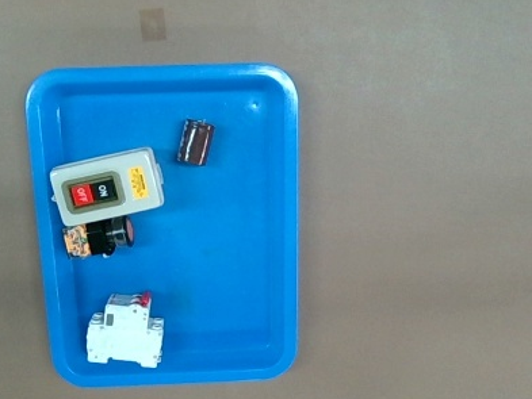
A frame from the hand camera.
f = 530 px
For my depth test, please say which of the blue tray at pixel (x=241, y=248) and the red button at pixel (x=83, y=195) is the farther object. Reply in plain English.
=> Of the blue tray at pixel (x=241, y=248) and the red button at pixel (x=83, y=195), the more remote from the camera is the blue tray.
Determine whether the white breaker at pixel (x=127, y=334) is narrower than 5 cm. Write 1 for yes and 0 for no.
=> 0
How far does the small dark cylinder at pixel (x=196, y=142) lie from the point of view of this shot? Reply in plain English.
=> The camera sees the small dark cylinder at pixel (x=196, y=142) at a depth of 52.0 cm.
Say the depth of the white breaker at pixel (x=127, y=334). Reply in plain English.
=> The depth of the white breaker at pixel (x=127, y=334) is 54.7 cm.
